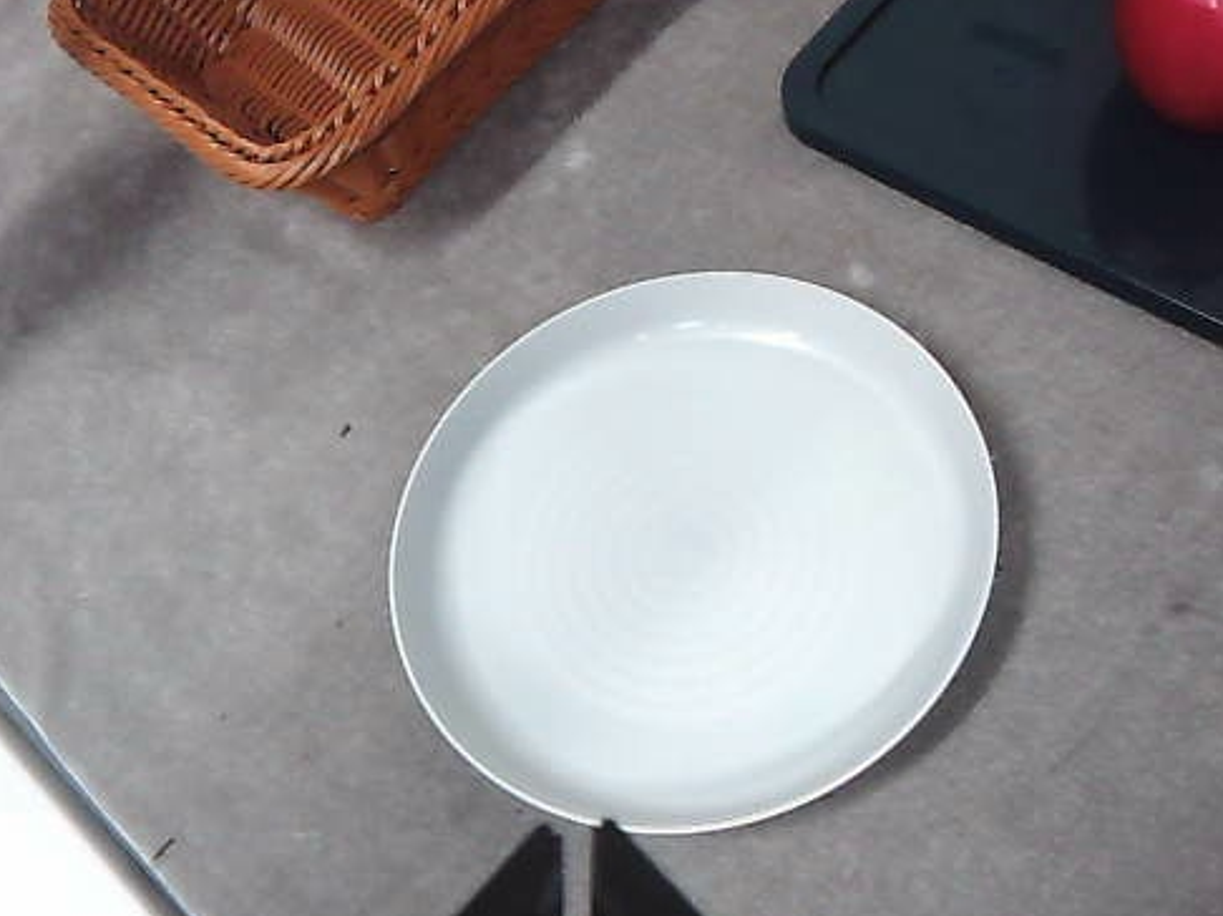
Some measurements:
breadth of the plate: 184 millimetres
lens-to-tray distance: 379 millimetres
